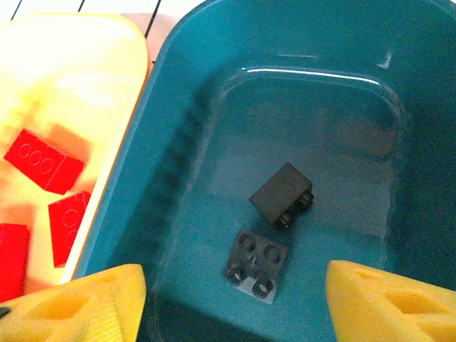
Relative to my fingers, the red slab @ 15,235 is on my left.
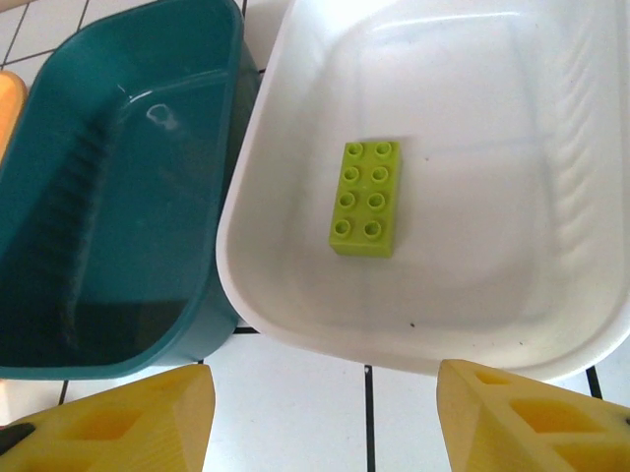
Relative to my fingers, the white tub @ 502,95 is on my right.
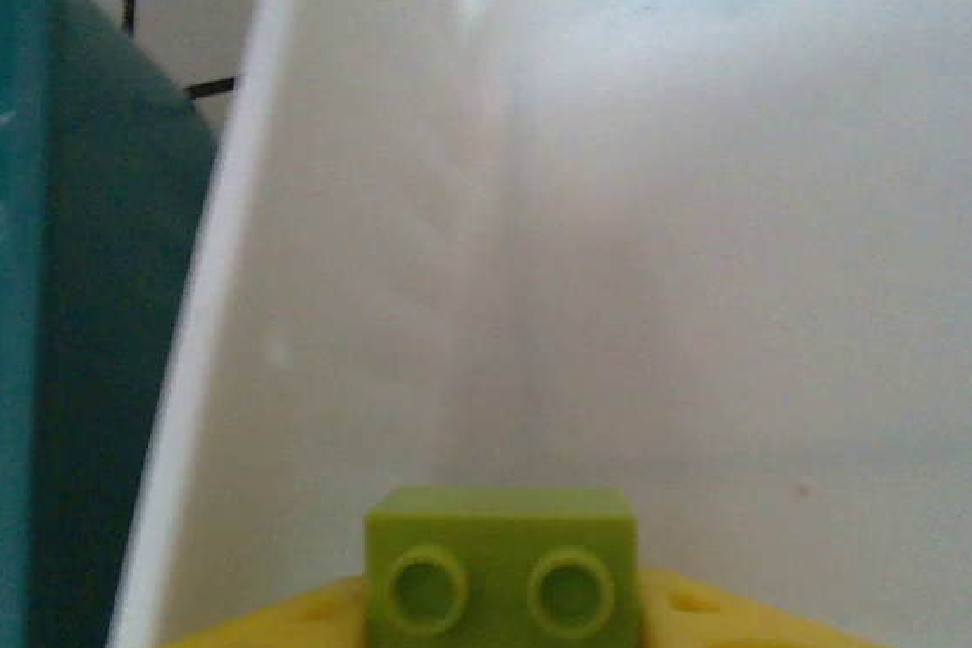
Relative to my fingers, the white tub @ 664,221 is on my right.
